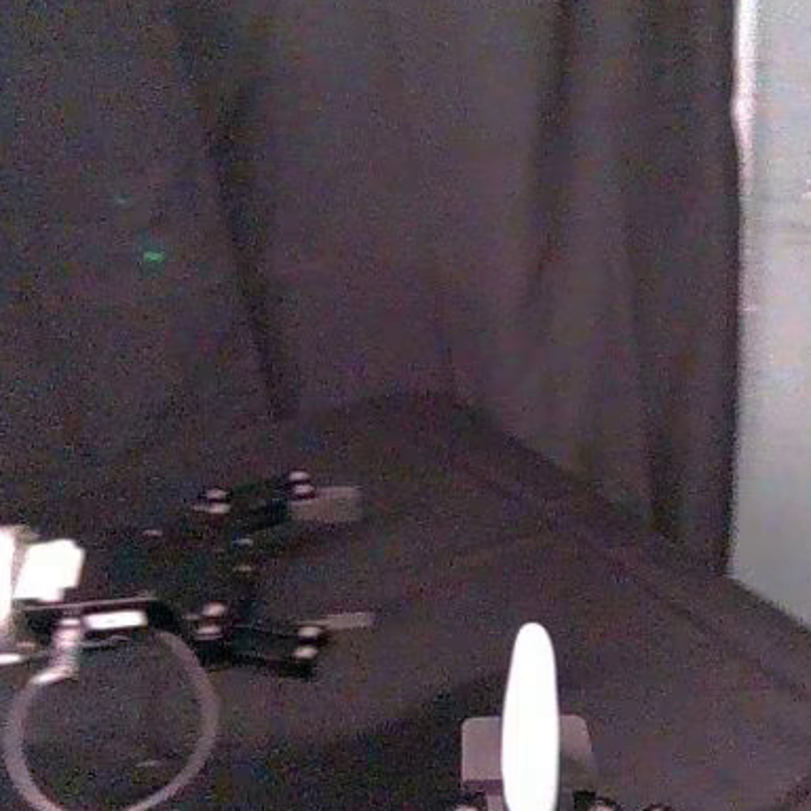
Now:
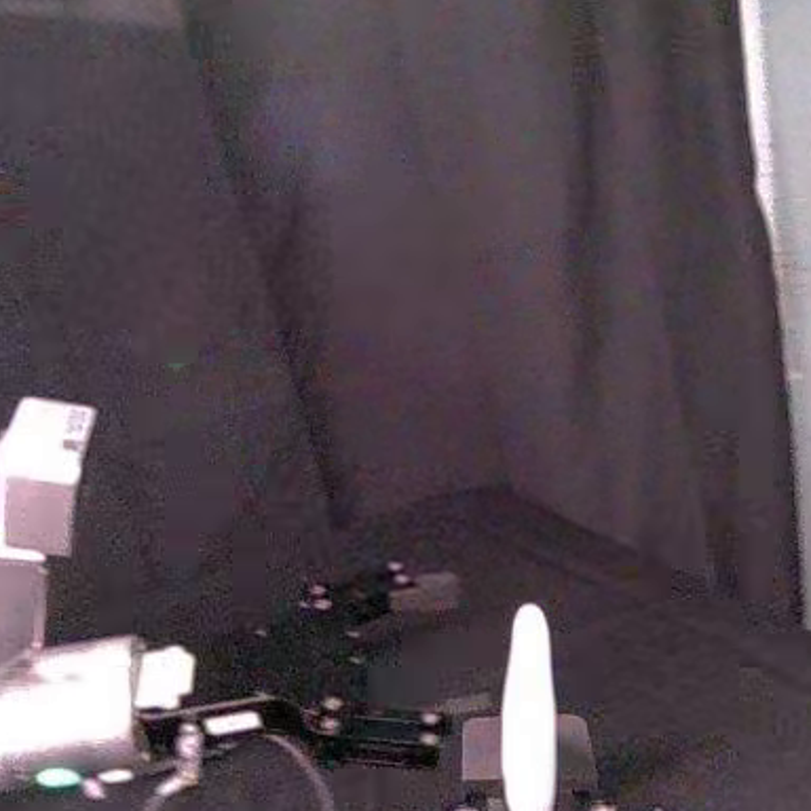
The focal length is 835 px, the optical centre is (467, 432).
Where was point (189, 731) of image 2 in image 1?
[69, 625]
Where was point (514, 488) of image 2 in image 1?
[456, 394]
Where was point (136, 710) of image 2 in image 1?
[16, 601]
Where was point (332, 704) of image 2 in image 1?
[215, 611]
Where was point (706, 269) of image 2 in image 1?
[672, 188]
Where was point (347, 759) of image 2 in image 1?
[225, 664]
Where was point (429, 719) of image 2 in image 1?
[310, 632]
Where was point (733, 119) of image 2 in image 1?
[718, 29]
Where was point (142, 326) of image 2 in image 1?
[75, 193]
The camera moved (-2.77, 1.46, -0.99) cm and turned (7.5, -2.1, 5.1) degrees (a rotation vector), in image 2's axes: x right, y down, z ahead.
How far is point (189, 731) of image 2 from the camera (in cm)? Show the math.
Same point in image 1: (69, 625)
Lens distortion: small
Without the rotation = (69, 625) rotated by (-7.5, 2.1, -5.1) degrees = (114, 775)
Shift in x = 114 − 189 = -75 px
Pixels from centre = 114 − 467 = -353 px
Depth = (focal length × move right − pixels from centre × move ahead) ÷ shift = (835 × (-2.77) − (-353) × (-0.99)) ÷ (-75) = (-2312.95 − 349.47) ÷ (-75) = -2662.42 ÷ (-75) = 35.5 cm
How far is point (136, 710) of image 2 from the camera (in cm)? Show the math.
Same point in image 1: (16, 601)
Lens distortion: small
Without the rotation = (16, 601) rotated by (-7.5, 2.1, -5.1) degrees = (60, 754)
Shift in x = 60 − 136 = -76 px
Pixels from centre = 60 − 467 = -407 px
Depth = (focal length × move right − pixels from centre × move ahead) ÷ shift = (835 × (-2.77) − (-407) × (-0.99)) ÷ (-76) = (-2312.95 − 402.93) ÷ (-76) = -2715.88 ÷ (-76) = 35.7 cm
